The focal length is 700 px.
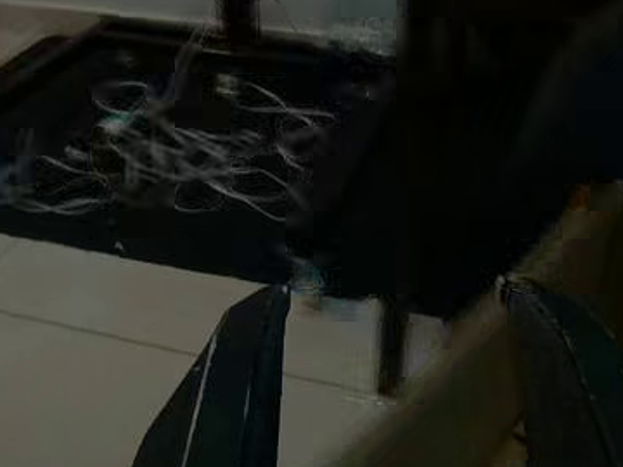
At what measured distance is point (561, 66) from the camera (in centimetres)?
54.9

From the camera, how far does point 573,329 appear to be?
0.290 feet

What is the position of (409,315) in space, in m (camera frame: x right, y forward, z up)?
(0.139, 1.002, -0.116)

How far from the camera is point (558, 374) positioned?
0.283 feet

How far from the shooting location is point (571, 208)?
0.565 metres

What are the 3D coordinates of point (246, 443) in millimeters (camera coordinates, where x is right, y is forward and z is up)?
(-7, 75, -22)

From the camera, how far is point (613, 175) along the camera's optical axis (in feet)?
1.781

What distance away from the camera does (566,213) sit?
0.568 metres

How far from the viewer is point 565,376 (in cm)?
8.4

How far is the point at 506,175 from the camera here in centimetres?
58.6

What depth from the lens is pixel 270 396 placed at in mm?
85

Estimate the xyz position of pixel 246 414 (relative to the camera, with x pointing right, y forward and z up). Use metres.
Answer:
(-0.007, 0.078, -0.020)
